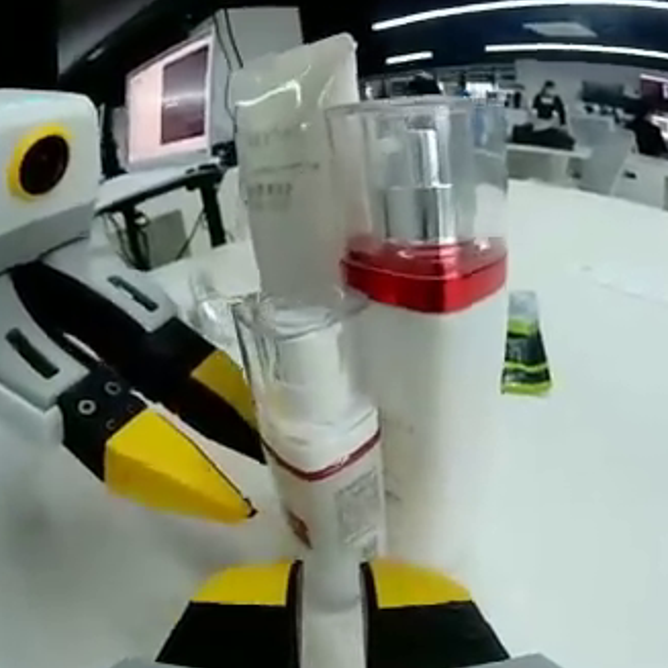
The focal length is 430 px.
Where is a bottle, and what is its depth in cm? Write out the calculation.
Location: (321, 434)
Opposite edges: (266, 457), (379, 440)
Size in the image = √((379 - 266)² + (457 - 440)²) = 114 px
Physical size ≈ 3.1 cm
Depth = focal length × physical size / size in the image = 430 × 3.1 / 114 = 11.7 cm
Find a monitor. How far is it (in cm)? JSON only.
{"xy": [166, 103], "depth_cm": 65.9}
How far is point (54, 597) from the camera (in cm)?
15.6
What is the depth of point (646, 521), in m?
0.158
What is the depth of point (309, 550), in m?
0.132
